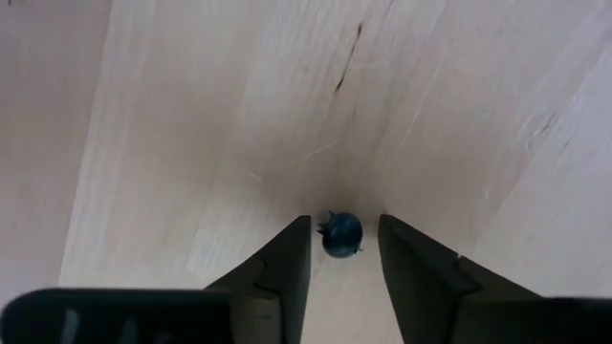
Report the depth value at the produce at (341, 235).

The produce at (341, 235) lies at roughly 10.1 cm from the camera.

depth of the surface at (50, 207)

The estimated depth of the surface at (50, 207) from the camera is 11.5 cm.

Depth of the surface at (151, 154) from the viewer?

The surface at (151, 154) sits 10.8 cm from the camera.

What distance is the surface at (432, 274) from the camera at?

The camera sees the surface at (432, 274) at a depth of 6.4 cm.

